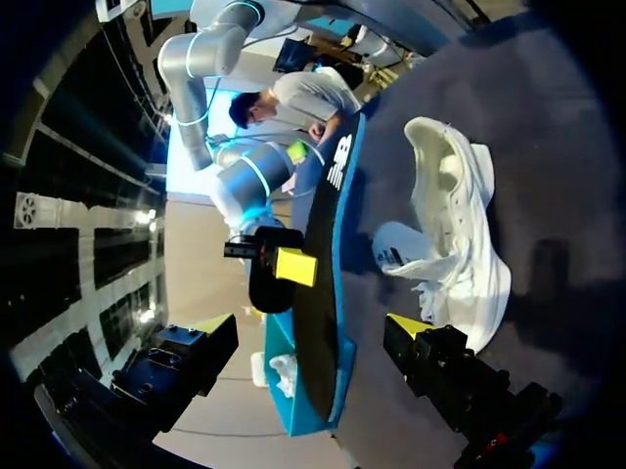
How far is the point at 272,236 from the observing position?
23.9cm

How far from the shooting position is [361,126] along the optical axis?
0.445 feet

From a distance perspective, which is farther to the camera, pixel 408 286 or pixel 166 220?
pixel 166 220

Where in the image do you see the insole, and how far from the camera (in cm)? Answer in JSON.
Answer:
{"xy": [323, 294], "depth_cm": 13.1}

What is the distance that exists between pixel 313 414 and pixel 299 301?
430 mm

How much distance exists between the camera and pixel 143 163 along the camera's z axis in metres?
4.076

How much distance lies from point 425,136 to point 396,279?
25.0 cm

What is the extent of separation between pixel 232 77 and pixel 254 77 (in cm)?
28.6

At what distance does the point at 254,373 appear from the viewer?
193.2 centimetres

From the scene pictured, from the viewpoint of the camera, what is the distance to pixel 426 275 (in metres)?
0.145

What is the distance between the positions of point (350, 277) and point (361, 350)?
179 millimetres

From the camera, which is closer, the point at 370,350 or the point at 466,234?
the point at 466,234

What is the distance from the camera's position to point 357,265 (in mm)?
472

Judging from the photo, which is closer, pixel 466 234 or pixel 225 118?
pixel 466 234

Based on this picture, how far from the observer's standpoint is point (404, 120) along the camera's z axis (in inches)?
13.83

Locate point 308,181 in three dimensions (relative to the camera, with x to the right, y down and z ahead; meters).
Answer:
(-0.012, -0.250, 0.870)

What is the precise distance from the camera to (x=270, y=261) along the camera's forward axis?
0.211 meters

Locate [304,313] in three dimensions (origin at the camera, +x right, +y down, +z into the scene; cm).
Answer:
(-0.6, 6.1, 16.3)
